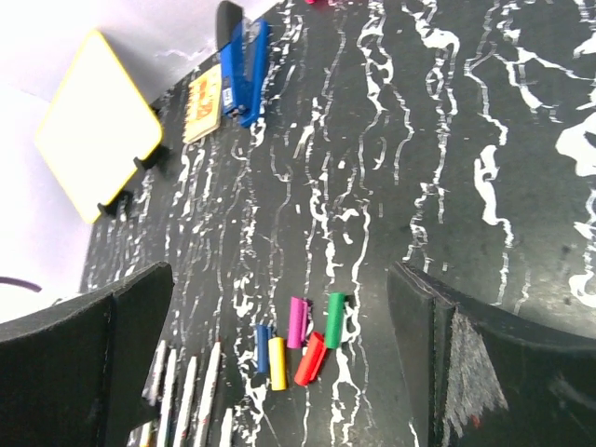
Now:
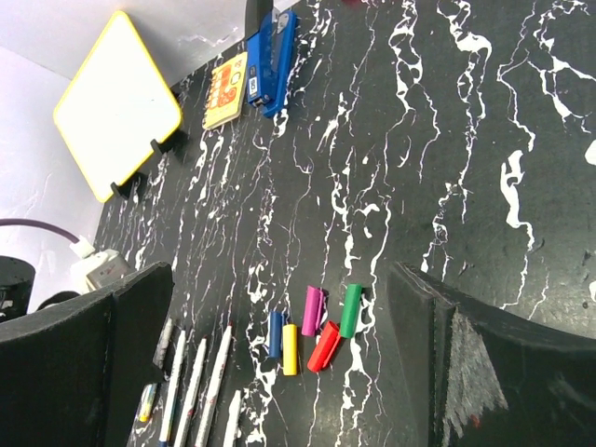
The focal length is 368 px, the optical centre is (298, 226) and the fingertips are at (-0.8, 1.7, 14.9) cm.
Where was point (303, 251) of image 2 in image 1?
[285, 262]
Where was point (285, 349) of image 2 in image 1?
[272, 363]
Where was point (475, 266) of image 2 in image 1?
[455, 267]
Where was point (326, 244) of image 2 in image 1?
[307, 253]
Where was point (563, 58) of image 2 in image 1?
[530, 48]
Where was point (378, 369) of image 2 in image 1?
[365, 379]
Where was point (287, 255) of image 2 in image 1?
[270, 266]
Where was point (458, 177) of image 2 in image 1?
[433, 176]
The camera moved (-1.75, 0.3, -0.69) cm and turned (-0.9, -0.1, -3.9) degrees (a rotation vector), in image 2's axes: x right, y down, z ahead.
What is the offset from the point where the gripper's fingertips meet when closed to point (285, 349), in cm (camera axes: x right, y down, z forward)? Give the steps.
Match in image 1: (272, 363)
Lens distortion: small
With the camera's turn undone = (272, 363) rotated by (0.9, 0.1, 3.9) degrees = (264, 354)
Parallax in x = 264 − 285 = -21 px
Pixels from centre = 264 − 298 = -34 px
Depth = (focal length × move right − pixels from centre × move ahead) ÷ parallax = (368 × (-1.75) − (-34) × (-0.69)) ÷ (-21) = (-644 − 23.46) ÷ (-21) = -667.46 ÷ (-21) = 31.8 cm
Right of the camera = (x − centre x) × depth ÷ focal length = (285 − 298) × 31.8 ÷ 368 = -1.1 cm
Down from the camera = (y − centre y) × depth ÷ focal length = (349 − 226) × 31.8 ÷ 368 = 10.6 cm
From the fingertips = (right, down, depth) − fingertips = (-1.1, 10.6, 31.8) − (-0.8, 1.7, 14.9) = (-0.3, 8.9, 16.9) cm
Between the fingers? no
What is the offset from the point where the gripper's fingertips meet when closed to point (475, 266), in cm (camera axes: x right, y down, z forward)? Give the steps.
Match in image 1: (455, 267)
Lens distortion: small
With the camera's turn undone = (455, 267) rotated by (0.9, 0.1, 3.9) degrees = (453, 272)
Parallax in x = 453 − 475 = -22 px
Pixels from centre = 453 − 298 = 155 px
Depth = (focal length × move right − pixels from centre × move ahead) ÷ parallax = (368 × (-1.75) − 155 × (-0.69)) ÷ (-22) = (-644 − (-106.95)) ÷ (-22) = -537.05 ÷ (-22) = 24.4 cm
Right of the camera = (x − centre x) × depth ÷ focal length = (475 − 298) × 24.4 ÷ 368 = 11.7 cm
Down from the camera = (y − centre y) × depth ÷ focal length = (266 − 226) × 24.4 ÷ 368 = 2.7 cm
From the fingertips = (right, down, depth) − fingertips = (11.7, 2.7, 24.4) − (-0.8, 1.7, 14.9) = (12.5, 1.0, 9.5) cm
Between the fingers? no
